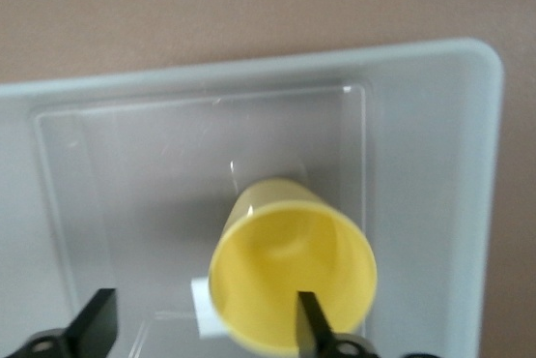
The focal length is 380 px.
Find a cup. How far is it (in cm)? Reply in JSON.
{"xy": [291, 264], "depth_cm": 24.2}
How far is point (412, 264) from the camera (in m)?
0.256
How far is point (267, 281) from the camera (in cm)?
22.9
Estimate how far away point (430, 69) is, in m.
0.222
